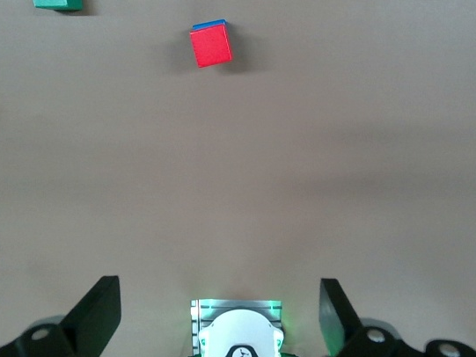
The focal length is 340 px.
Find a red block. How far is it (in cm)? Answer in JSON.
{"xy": [211, 45], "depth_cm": 46.7}
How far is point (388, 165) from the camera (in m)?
0.628
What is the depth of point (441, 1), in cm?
53.4
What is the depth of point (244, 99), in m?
0.583
